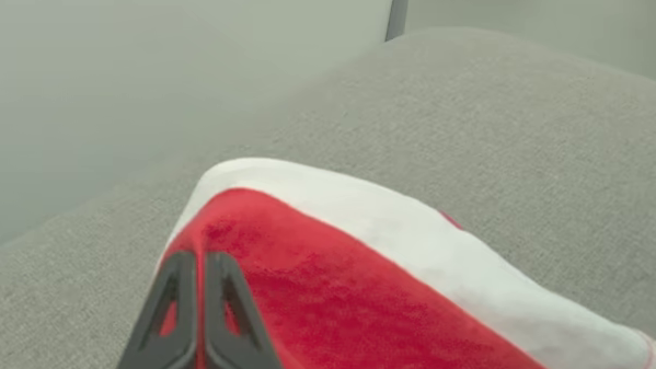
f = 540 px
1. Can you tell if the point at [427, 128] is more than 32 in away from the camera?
No
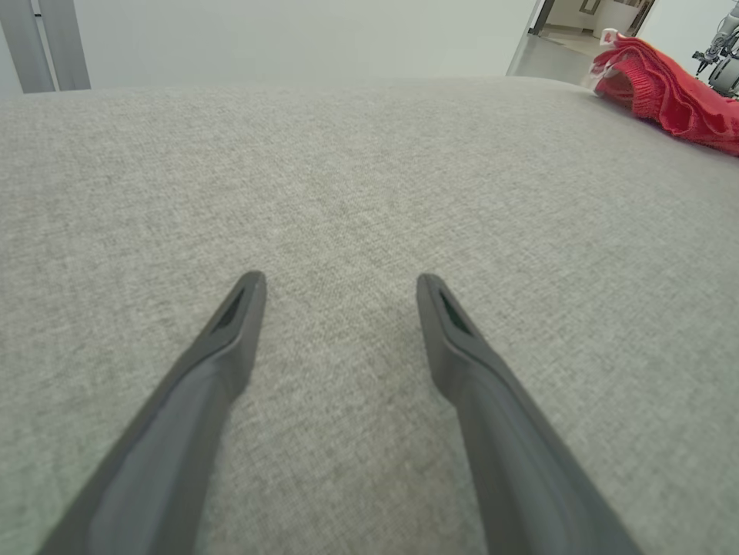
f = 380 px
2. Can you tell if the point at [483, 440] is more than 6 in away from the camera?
No
